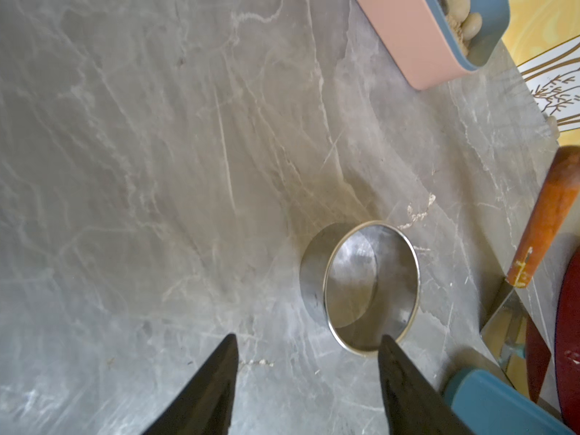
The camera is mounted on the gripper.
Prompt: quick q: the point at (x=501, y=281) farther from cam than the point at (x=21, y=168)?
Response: yes

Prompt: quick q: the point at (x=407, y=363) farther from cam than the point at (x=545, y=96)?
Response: no

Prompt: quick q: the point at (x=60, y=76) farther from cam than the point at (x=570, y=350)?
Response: no

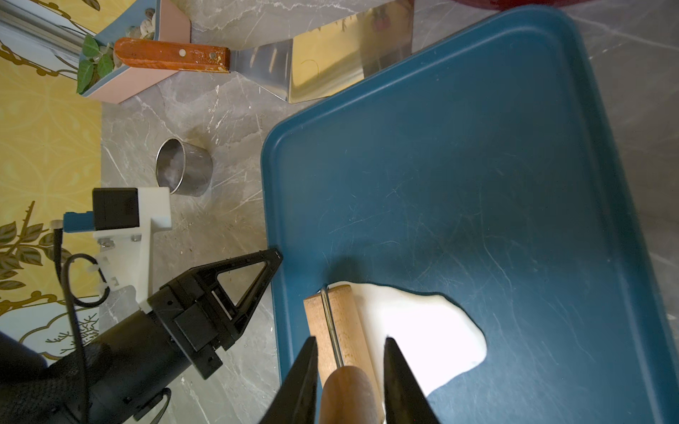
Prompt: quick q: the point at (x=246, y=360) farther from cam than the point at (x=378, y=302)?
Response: yes

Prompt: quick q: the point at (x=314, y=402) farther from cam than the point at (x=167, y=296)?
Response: no

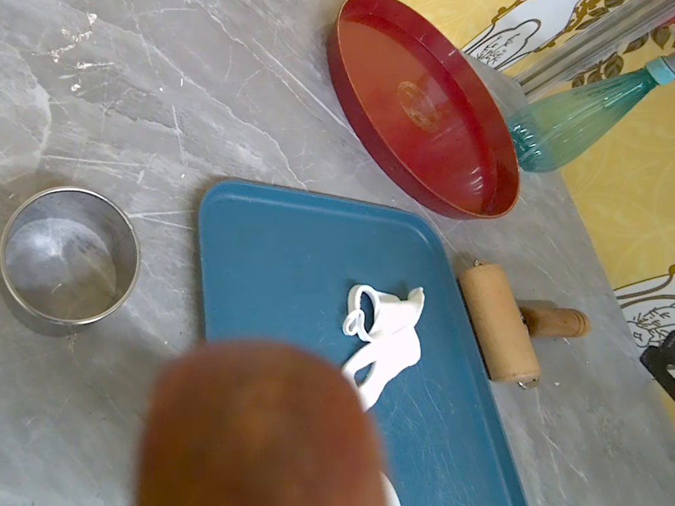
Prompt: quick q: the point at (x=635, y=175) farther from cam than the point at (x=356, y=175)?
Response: yes

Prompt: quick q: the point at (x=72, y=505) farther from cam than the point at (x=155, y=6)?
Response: no

